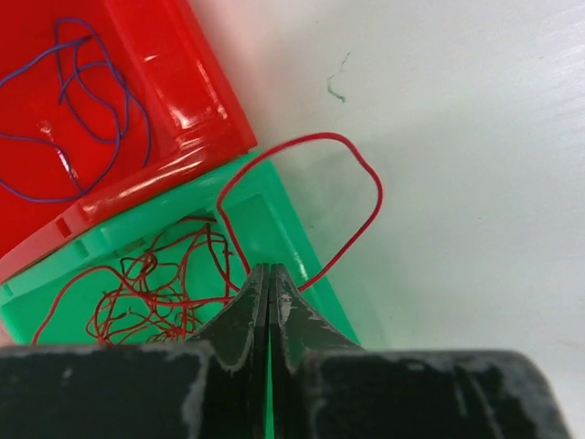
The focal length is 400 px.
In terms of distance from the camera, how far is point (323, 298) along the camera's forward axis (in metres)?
0.16

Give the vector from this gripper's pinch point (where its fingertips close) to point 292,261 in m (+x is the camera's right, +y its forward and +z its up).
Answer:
(0.008, 0.008, 0.003)

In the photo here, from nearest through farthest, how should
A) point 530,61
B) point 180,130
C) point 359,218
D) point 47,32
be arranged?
point 530,61, point 180,130, point 359,218, point 47,32

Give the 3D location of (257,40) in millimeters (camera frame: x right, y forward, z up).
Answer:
(-15, 163, 74)

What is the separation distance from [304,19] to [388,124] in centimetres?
5.1

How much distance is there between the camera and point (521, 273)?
147 mm

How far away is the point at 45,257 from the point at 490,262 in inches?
7.00

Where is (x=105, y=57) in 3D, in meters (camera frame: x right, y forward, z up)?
(-0.100, 0.205, 0.086)

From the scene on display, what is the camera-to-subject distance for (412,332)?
17.9 cm

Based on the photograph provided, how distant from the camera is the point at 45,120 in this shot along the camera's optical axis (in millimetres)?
232

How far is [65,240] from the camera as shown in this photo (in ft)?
0.48

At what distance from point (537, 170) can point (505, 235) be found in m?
0.03

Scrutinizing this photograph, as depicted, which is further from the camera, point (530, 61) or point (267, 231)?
point (267, 231)

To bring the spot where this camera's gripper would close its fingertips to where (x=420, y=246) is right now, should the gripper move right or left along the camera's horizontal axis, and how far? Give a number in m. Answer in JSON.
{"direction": "right", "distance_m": 0.060}

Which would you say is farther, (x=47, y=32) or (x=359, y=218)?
(x=47, y=32)

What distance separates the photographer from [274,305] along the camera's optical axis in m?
0.10

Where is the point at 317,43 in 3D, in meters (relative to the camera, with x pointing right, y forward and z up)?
(0.009, 0.151, 0.067)

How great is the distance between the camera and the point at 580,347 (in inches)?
5.75

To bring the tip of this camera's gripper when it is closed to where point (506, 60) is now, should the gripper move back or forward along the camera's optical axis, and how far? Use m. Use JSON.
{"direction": "back", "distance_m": 0.024}

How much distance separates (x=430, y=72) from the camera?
136mm

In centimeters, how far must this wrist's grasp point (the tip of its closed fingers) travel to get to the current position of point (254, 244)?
1.7

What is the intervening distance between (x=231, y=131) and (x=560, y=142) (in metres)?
0.11

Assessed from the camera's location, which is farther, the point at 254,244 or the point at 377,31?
the point at 254,244

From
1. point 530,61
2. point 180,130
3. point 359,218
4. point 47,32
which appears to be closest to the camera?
point 530,61

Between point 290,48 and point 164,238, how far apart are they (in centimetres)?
11.1

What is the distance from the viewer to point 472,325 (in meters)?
0.16

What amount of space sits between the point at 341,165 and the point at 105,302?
152mm
